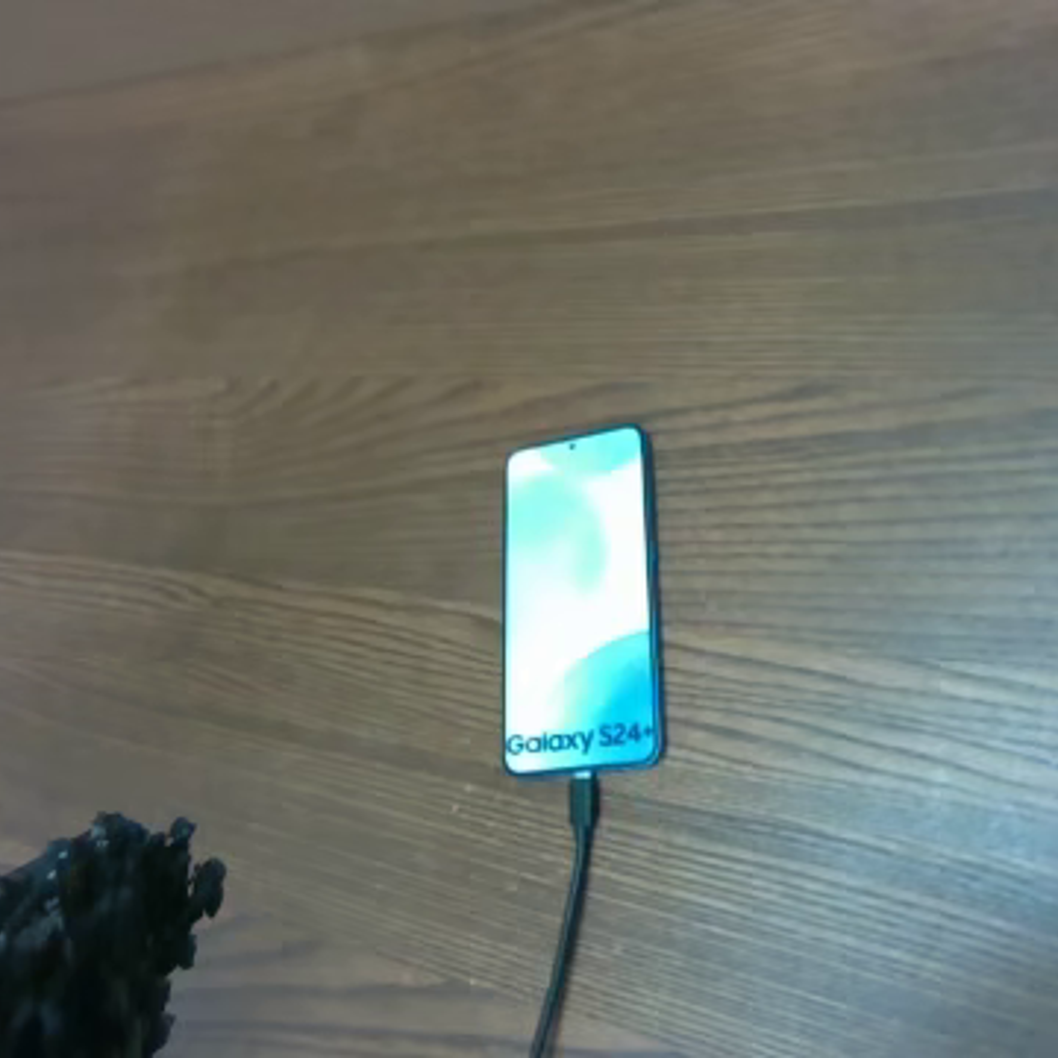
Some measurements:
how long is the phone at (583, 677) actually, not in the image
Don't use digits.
Sixteen centimetres.

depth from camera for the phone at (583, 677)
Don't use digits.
Forty-two centimetres.

